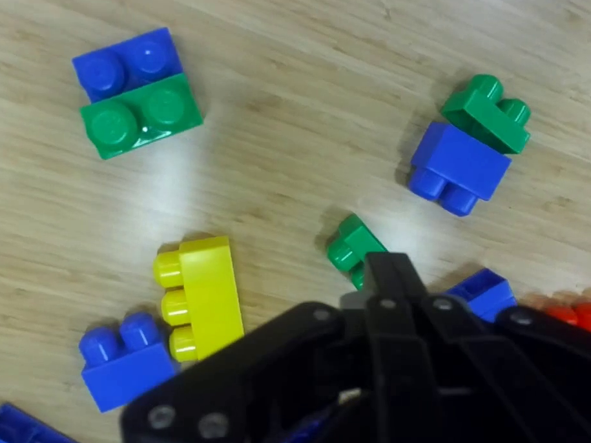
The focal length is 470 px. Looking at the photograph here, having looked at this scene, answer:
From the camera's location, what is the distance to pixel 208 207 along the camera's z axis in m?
0.370

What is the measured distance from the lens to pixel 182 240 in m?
0.371

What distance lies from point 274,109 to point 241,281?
139 millimetres

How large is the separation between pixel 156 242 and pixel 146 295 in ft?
0.146

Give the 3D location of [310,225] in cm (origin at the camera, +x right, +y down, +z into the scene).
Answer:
(1.2, 0.3, 38.5)

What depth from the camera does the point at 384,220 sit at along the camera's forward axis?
39.4 centimetres

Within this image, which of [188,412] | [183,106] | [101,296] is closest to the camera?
[188,412]

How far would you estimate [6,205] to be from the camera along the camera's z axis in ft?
1.135

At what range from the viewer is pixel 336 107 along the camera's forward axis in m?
0.366

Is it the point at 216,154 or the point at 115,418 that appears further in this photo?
the point at 115,418

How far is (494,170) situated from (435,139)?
0.053m

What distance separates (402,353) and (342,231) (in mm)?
278

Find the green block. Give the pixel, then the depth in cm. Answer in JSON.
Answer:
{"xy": [362, 241], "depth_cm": 36.2}

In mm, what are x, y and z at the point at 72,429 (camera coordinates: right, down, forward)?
(-183, 172, 394)

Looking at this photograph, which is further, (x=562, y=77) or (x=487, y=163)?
(x=562, y=77)

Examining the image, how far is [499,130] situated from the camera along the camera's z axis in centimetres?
35.5

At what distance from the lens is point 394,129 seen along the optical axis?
1.235ft

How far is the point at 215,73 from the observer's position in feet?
1.137
